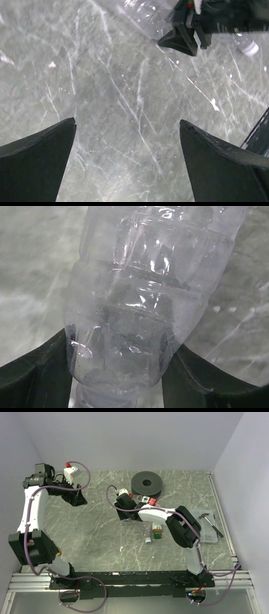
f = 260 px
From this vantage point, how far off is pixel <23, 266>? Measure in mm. 171 mm
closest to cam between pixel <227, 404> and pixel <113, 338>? pixel <227, 404>
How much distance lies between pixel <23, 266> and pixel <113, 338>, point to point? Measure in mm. 92 mm
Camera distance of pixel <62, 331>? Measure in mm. 136 mm
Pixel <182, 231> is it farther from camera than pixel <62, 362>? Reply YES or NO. YES
